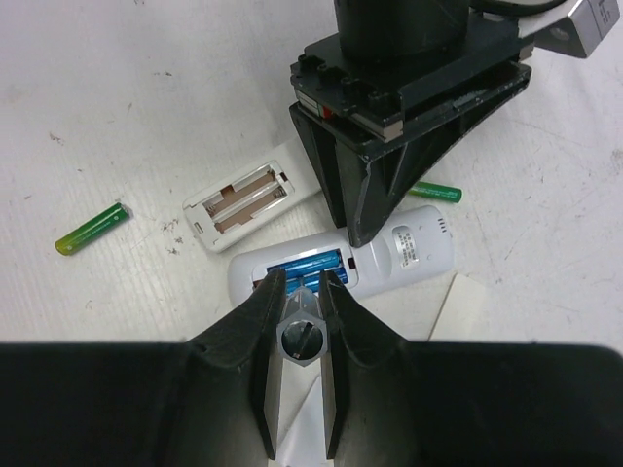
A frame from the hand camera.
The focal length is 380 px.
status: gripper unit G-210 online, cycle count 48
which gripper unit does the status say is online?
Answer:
G-210
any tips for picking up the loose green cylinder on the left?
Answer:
grip across its narrow sides, gently
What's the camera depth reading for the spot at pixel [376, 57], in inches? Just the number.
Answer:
6.4
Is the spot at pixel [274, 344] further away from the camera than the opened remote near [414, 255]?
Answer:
No.
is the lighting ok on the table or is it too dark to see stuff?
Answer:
bright enough, objects clearly visible
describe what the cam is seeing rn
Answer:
A black gripper and another black robotic tool are over a white surface with white battery-powered devices, their compartments open, and loose green batteries nearby.
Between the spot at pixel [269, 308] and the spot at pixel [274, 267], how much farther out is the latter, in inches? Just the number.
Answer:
4.8
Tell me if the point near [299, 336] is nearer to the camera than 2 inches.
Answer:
No.
